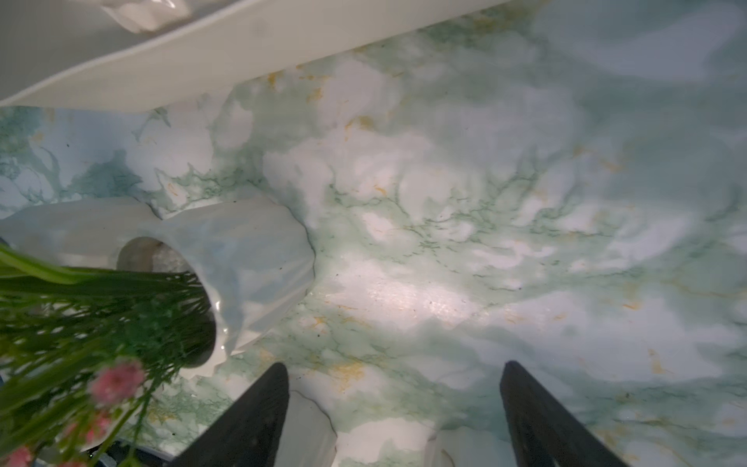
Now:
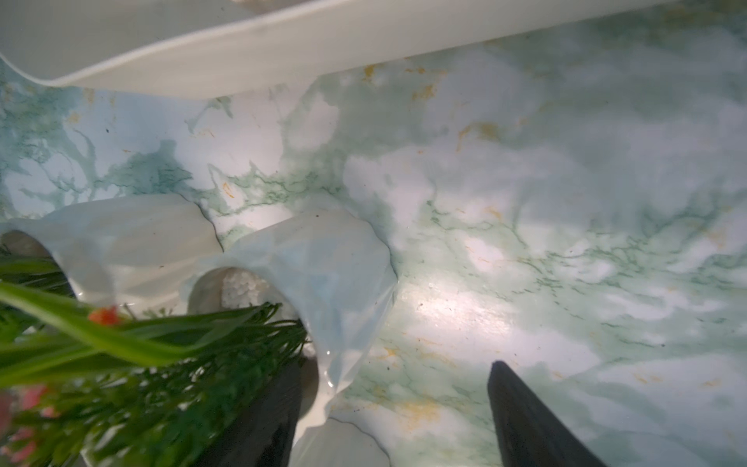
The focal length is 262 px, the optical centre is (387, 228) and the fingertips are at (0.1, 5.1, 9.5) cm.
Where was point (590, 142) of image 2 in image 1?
[440, 126]
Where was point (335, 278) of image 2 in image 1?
[233, 245]
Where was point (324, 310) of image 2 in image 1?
[220, 270]
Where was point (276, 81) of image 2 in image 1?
[199, 91]
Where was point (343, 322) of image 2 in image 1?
[240, 279]
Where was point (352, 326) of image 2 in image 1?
[251, 283]
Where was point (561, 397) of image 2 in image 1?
[454, 344]
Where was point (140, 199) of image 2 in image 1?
[95, 201]
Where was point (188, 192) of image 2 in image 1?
[140, 194]
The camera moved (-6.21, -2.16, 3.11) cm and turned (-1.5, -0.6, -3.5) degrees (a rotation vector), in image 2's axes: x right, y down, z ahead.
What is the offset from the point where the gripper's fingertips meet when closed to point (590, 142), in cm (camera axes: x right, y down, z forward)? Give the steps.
Same point in image 1: (440, 126)
Lens distortion: small
Without the rotation = (440, 126) rotated by (1.5, 0.6, 3.5) degrees = (450, 121)
Disparity in x = 450 - 590 = -140 px
Pixels from centre = 450 - 387 = 63 px
Depth = (focal length × move right - pixels from centre × move ahead) / disparity = (262 × (-6.21) - 63 × 3.11) / (-140) = (-1627.02 - 195.93) / (-140) = -1822.95 / (-140) = 13.0 cm
Right of the camera ≈ 10.1 cm
Down from the camera ≈ -4.0 cm
From the fingertips = (right, down, depth) - fingertips = (10.1, -4.0, 13.0) - (0.1, 5.1, 9.5) = (10.0, -9.1, 3.5) cm
Would closing now pinch that exact spot? no
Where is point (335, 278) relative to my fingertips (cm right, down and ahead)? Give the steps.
Same point in image 1: (233, 245)
Lens distortion: small
Without the rotation = (233, 245) rotated by (1.5, 0.6, 3.5) degrees = (236, 229)
Disparity in x = 236 - 335 = -99 px
Pixels from centre = 236 - 387 = -151 px
Depth = (focal length × move right - pixels from centre × move ahead) / disparity = (262 × (-6.21) - (-151) × 3.11) / (-99) = (-1627.02 - (-469.61)) / (-99) = -1157.41 / (-99) = 11.7 cm
Right of the camera = (x - centre x) × depth / focal length = (335 - 387) × 11.7 / 262 = -2.3 cm
Down from the camera = (y - centre y) × depth / focal length = (278 - 228) × 11.7 / 262 = 2.2 cm
From the fingertips = (right, down, depth) - fingertips = (-2.3, 2.2, 11.7) - (0.1, 5.1, 9.5) = (-2.4, -2.9, 2.2) cm
Would closing now pinch that exact spot? no
